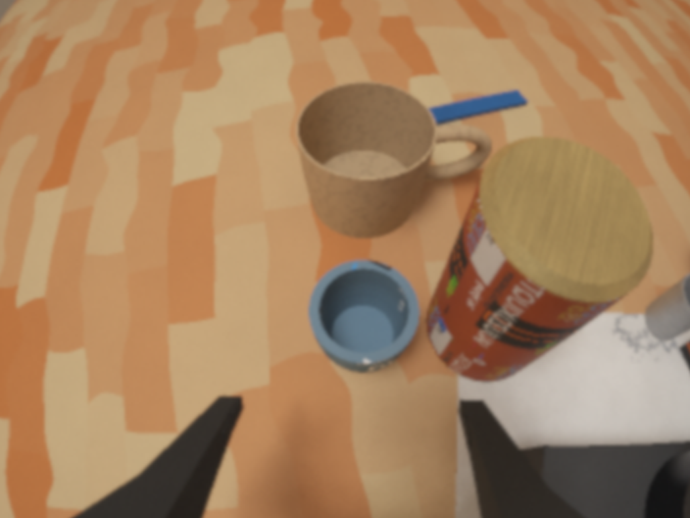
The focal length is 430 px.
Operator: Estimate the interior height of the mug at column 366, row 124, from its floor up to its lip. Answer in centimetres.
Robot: 5.8 cm
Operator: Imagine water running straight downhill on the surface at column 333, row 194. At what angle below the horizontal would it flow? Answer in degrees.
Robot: 87 deg
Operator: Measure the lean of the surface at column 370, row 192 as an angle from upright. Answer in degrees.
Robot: 2 deg
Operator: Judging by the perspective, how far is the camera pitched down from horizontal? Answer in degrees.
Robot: 62 deg
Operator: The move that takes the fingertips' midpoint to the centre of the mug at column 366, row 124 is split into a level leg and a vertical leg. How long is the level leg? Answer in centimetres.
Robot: 14.7 cm
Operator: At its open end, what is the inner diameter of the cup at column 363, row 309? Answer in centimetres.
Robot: 4.2 cm
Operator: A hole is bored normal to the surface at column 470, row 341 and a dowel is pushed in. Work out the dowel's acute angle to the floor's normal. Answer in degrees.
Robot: 90 deg
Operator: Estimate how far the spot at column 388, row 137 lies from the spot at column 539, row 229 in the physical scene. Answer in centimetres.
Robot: 17.0 cm
